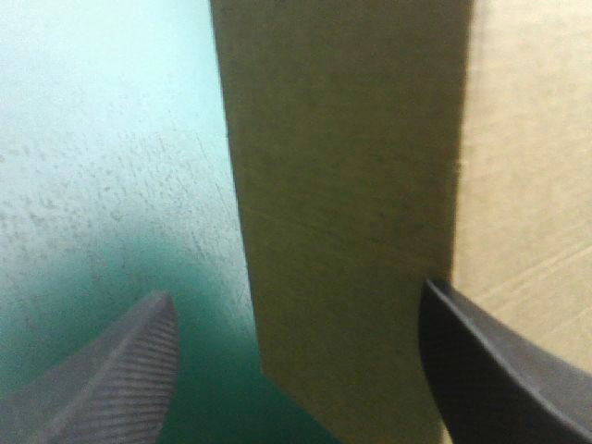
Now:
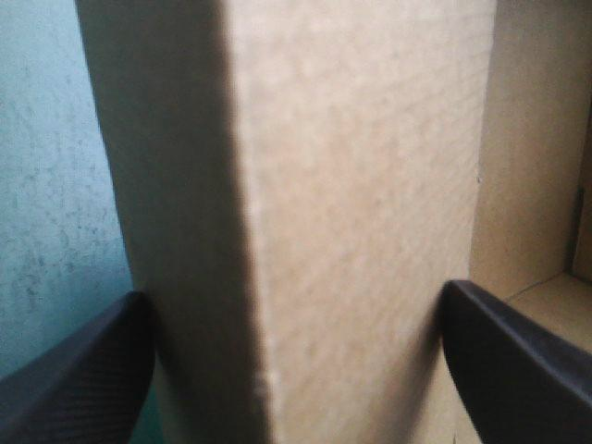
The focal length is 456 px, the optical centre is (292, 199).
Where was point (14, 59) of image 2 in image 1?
out of view
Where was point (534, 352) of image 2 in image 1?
on the gripper
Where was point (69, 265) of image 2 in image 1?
out of view
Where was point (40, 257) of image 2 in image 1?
out of view
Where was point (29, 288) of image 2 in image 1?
out of view
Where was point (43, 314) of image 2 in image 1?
out of view
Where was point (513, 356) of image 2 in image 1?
on the gripper
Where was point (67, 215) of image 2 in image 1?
out of view
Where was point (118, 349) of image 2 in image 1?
on the gripper
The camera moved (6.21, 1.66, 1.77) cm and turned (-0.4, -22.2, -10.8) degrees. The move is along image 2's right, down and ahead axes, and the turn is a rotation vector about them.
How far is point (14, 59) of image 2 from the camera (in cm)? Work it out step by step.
Same point in image 1: out of view, so can't triangulate
Depth ≈ 34.0 cm
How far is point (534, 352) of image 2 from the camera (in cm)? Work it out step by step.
Same point in image 1: it moves with the camera, so can't triangulate
Depth ≈ 8.1 cm
